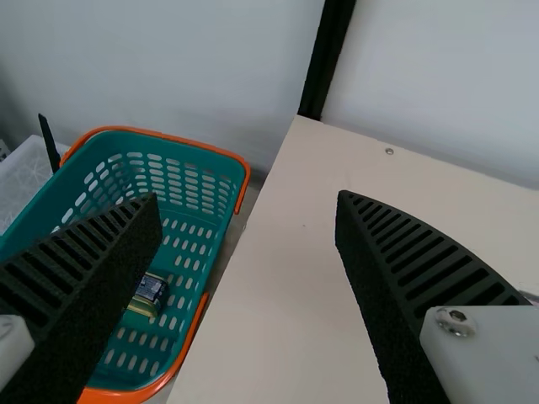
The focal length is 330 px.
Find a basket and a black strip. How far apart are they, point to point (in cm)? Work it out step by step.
Basket: pixel (199, 180), depth: about 61.0 cm
Black strip: pixel (332, 29), depth: about 45.4 cm
Gap across the image: about 29.8 cm
Depth gap = 61.0 - 45.4 = 15.6 cm
Straight-line distance = sqrt(gap across the image^2 + depth gap^2) = sqrt(29.8^2 + 15.6^2) = 33.6 cm
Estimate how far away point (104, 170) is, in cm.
55.3
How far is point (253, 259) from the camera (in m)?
0.397
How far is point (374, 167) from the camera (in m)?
0.516
